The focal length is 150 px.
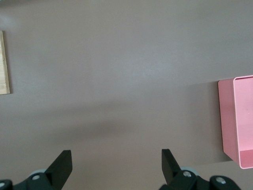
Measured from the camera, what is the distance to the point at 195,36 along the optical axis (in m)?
0.58

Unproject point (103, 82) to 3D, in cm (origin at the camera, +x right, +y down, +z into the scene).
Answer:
(-9.3, -5.1, 59.2)

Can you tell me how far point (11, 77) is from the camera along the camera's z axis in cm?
58.5

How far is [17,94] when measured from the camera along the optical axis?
59.0cm

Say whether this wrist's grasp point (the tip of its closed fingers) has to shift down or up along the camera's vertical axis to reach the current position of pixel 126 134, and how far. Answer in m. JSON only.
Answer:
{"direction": "down", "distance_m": 0.095}

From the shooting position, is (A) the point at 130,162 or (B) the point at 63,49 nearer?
(B) the point at 63,49

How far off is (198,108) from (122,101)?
303 millimetres

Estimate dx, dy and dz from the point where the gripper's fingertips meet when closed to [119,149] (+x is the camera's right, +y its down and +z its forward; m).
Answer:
(-0.023, 0.155, 0.452)

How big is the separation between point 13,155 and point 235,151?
0.85m

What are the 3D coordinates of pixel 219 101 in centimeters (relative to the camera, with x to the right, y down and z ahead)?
(36.6, 2.3, 60.4)

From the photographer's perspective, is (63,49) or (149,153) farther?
(149,153)

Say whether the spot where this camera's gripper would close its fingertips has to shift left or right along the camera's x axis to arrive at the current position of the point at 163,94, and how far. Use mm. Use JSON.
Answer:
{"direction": "right", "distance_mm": 152}

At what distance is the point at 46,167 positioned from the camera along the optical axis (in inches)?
24.26

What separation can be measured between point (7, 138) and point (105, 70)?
1.565 ft

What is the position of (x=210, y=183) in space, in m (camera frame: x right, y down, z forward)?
(0.054, 0.057, 0.098)

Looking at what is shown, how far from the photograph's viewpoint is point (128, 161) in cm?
62.0

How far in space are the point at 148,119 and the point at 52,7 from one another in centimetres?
55.7

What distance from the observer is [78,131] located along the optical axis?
607 mm

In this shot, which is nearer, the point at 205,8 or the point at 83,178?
the point at 205,8

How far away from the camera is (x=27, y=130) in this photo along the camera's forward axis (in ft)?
1.98

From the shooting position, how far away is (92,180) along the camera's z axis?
0.62 metres

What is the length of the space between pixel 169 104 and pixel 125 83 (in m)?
0.19

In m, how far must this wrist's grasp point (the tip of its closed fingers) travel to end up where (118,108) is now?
0.44

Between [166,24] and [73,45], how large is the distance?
1.184ft

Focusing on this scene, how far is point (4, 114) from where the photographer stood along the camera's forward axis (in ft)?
1.96
